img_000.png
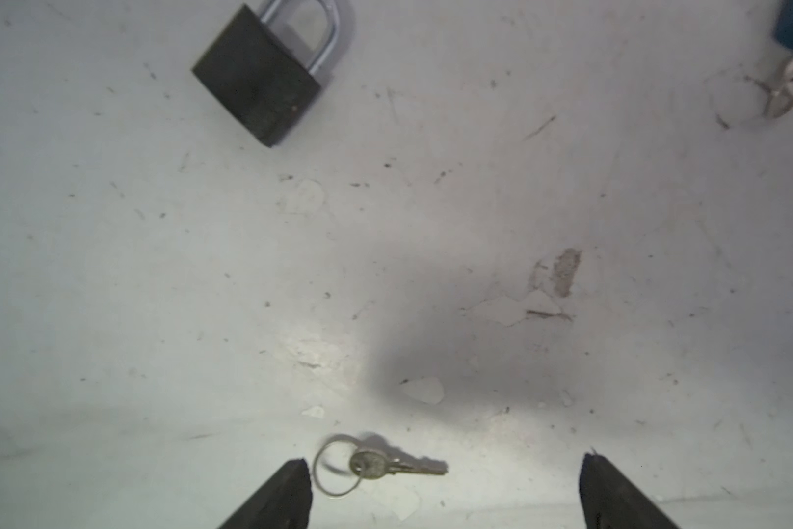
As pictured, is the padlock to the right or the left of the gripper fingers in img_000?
left
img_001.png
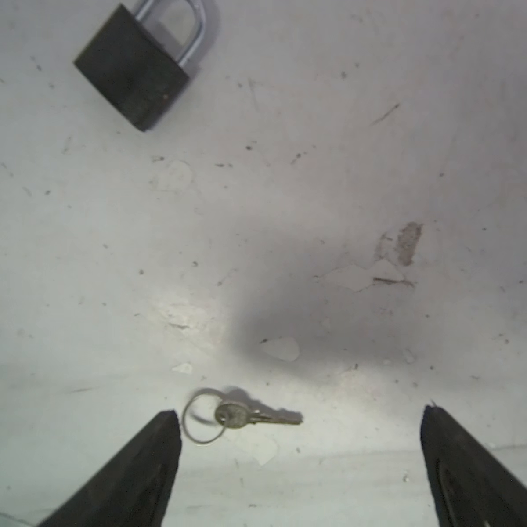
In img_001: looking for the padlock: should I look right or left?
left
